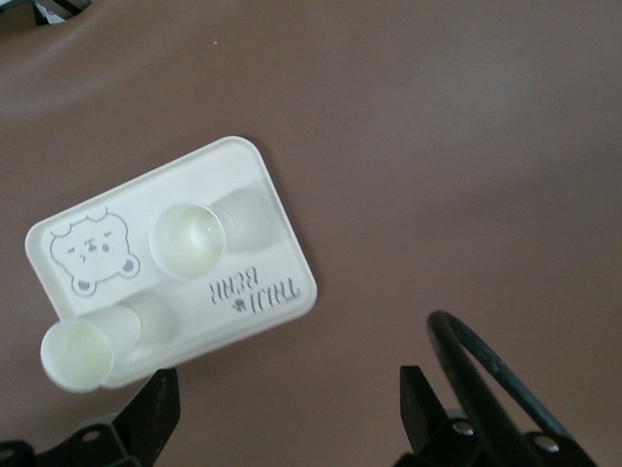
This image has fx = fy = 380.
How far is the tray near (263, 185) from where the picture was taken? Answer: Roughly 42.8 centimetres.
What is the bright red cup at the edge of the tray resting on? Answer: The cup at the tray's edge is white, not red, and it rests on the tray's corner.
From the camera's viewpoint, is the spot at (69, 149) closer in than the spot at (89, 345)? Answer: Nope.
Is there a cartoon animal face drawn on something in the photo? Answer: Yes, a bear-like face.
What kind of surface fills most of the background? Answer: It is a smooth, plain brown surface with a slight sheen and a few soft wrinkles.
